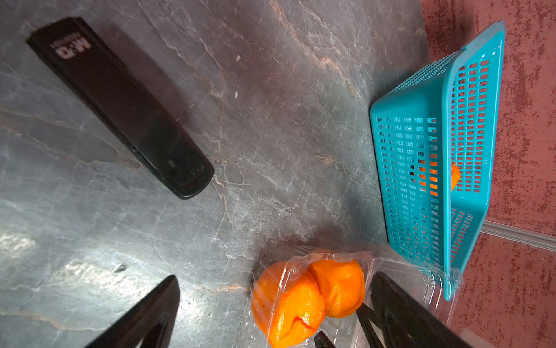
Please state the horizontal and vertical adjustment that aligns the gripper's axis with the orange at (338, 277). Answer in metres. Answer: right by 0.071 m, down by 0.109 m
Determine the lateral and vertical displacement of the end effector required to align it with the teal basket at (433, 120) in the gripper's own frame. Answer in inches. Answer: right by 7.0 in, up by 1.5 in
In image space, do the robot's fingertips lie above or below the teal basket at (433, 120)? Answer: below
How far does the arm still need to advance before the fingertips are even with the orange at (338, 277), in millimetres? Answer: ~83 mm
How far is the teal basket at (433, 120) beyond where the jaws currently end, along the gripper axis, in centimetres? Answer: ~15.8 cm
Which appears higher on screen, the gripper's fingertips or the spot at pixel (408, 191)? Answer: the spot at pixel (408, 191)
